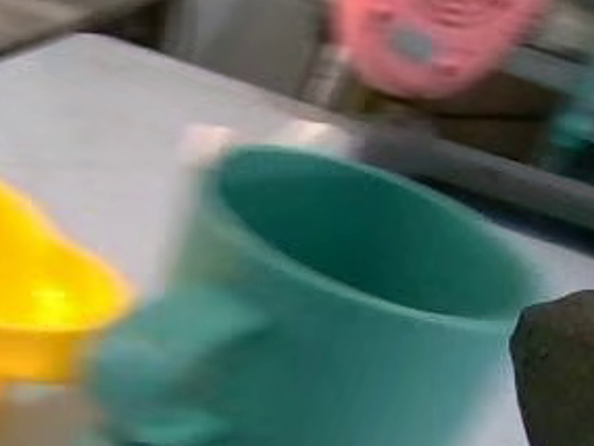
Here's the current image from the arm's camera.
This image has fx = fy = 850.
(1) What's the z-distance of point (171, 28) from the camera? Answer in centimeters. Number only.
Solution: 97.0
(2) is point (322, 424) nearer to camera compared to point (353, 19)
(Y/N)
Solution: Y
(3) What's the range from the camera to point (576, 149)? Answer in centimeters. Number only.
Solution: 62.1
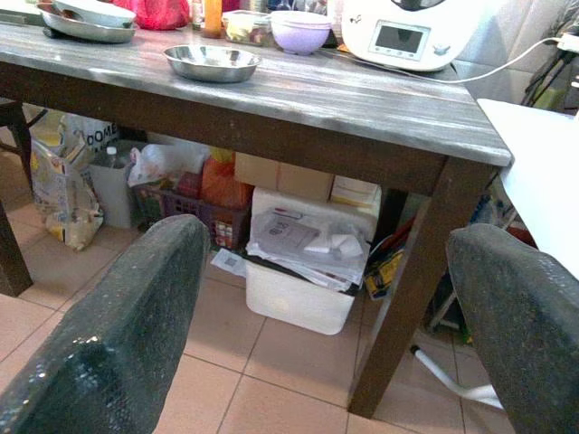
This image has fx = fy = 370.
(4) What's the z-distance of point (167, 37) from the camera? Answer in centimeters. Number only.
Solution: 83.8
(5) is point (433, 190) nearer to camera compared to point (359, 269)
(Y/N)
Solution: Y
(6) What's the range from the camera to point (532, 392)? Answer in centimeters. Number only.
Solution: 6.8
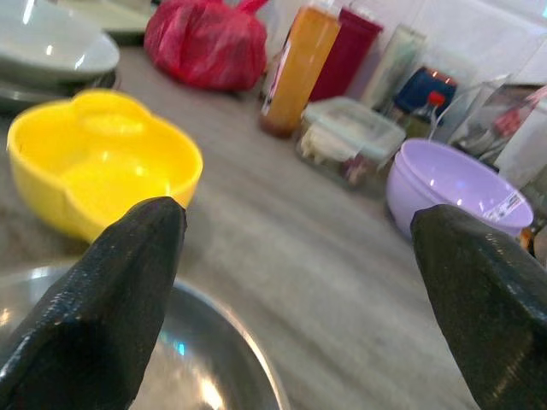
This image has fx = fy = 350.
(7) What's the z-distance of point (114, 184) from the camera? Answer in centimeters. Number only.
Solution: 24.0
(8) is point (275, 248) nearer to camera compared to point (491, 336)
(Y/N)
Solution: N
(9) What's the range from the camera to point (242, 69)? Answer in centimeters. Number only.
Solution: 47.6
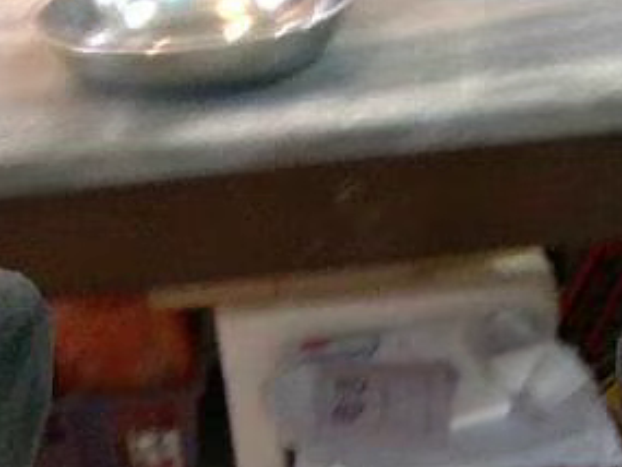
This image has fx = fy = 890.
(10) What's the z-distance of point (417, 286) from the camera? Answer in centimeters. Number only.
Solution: 97.8
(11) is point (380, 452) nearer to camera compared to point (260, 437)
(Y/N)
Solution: Y
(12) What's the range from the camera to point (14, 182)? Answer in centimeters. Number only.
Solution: 35.2
